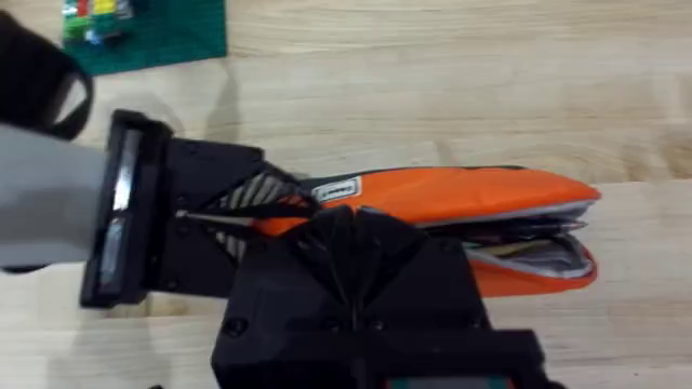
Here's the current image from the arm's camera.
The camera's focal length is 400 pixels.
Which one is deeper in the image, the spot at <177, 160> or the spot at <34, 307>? The spot at <34, 307>
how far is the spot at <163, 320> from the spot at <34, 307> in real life 11.4 centimetres
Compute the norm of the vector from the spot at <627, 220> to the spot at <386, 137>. 20.2 centimetres
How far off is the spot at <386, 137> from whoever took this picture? 34.0 centimetres
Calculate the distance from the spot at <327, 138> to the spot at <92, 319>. 24.5 centimetres
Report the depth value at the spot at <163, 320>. 32.0 centimetres
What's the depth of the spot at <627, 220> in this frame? 31.1 centimetres
